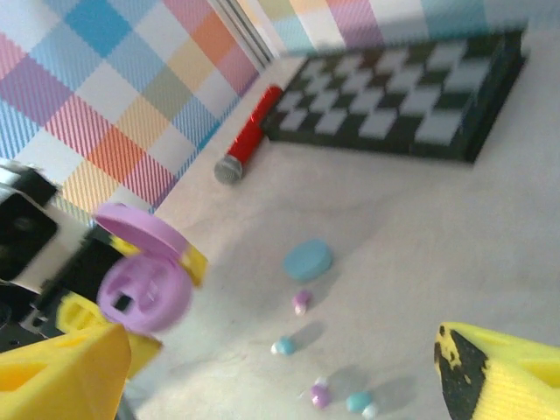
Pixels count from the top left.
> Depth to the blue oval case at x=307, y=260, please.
40.8 cm
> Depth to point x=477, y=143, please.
37.8 cm
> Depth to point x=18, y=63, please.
58.4 cm
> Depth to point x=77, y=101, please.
65.1 cm
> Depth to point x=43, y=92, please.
61.4 cm
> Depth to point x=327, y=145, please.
52.4 cm
